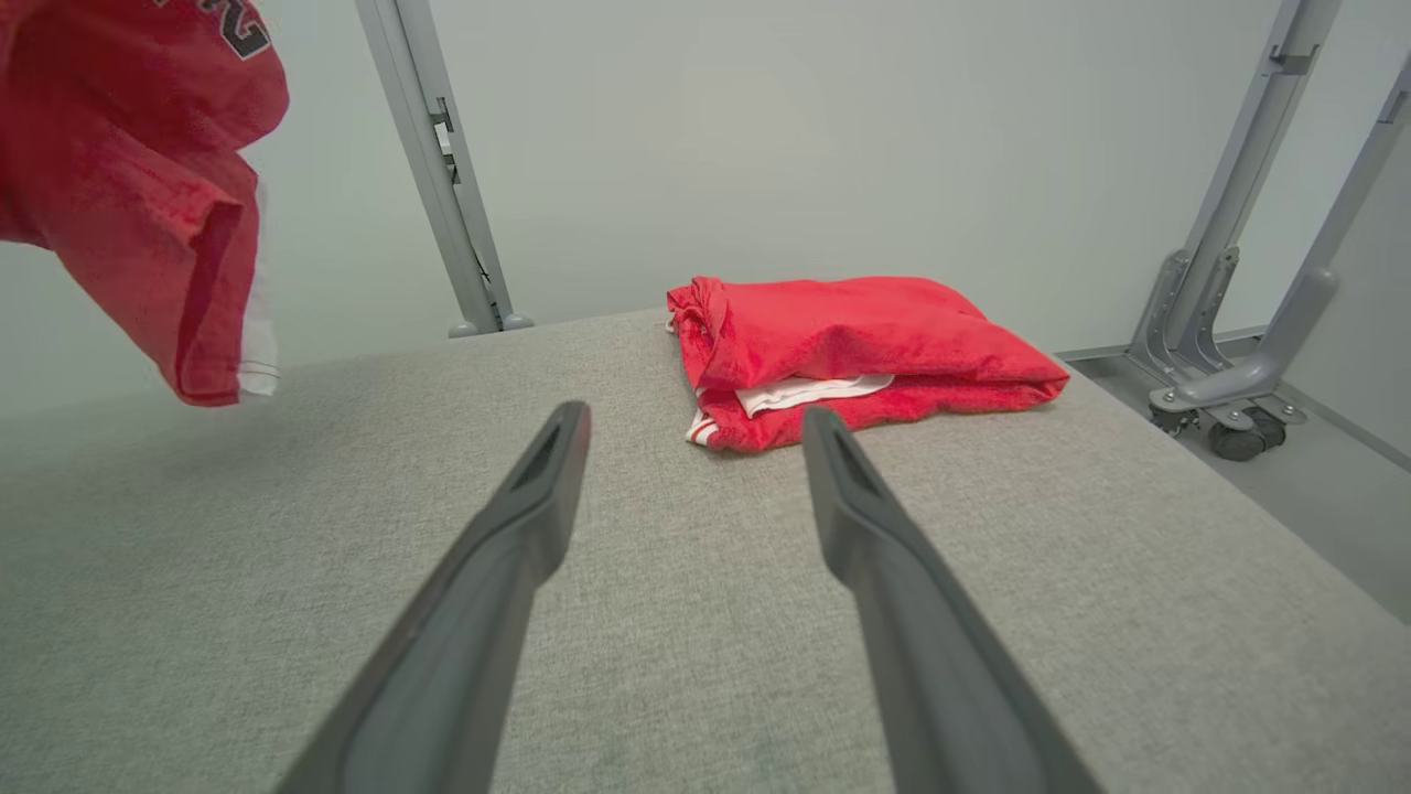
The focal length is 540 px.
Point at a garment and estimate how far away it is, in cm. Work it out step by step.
Position in the image: (864, 326)
Edge pixels: (685, 370), (992, 323)
Size in the image = sqrt((992 - 685)**2 + (370 - 323)**2) = 311 px
Real size ~ 17.6 cm
Depth = focal length * real size / size in the image = 540 * 17.6 / 311 = 30.6 cm
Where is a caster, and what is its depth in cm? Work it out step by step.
Position in the image: (1237, 444)
Edge pixels: (1214, 450), (1278, 421)
Size in the image = sqrt((1278 - 1214)**2 + (450 - 421)**2) = 70 px
Real size ~ 9.1 cm
Depth = focal length * real size / size in the image = 540 * 9.1 / 70 = 70.2 cm
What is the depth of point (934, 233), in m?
0.723
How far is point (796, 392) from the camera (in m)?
0.281
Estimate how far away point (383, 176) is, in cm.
58.9
